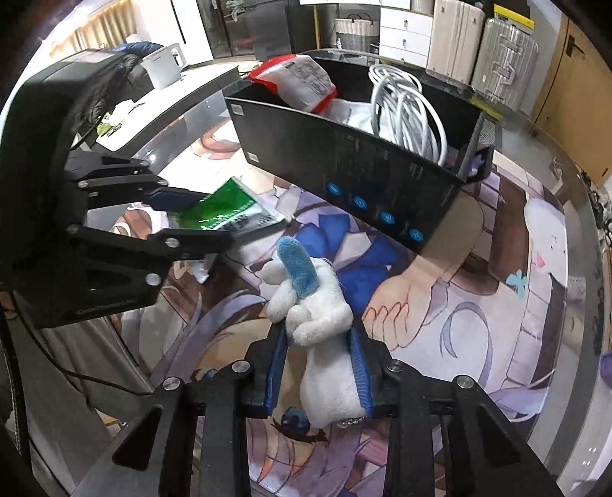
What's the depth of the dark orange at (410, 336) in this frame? I'd need a view that shows the dark orange, and this one doesn't.
Estimate depth: the surface at (380, 323). About 13.6cm
Find the real distance, not the image one, between the surface at (428, 300) and the surface at (401, 353). About 3.9cm
